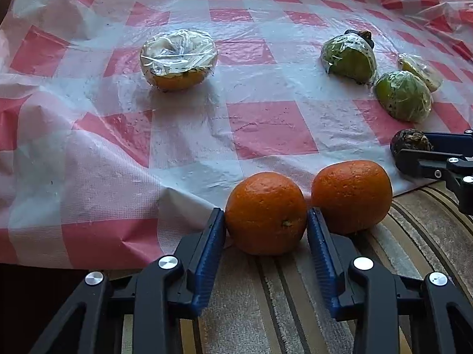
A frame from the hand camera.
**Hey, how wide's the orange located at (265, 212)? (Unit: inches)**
Roughly 1.5 in.

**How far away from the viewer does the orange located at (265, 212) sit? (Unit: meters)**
The orange located at (265, 212) sits about 0.109 m away.

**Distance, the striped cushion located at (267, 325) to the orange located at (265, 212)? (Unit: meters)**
Approximately 0.052 m.

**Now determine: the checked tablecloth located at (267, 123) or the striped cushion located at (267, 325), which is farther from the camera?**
The checked tablecloth, by depth.

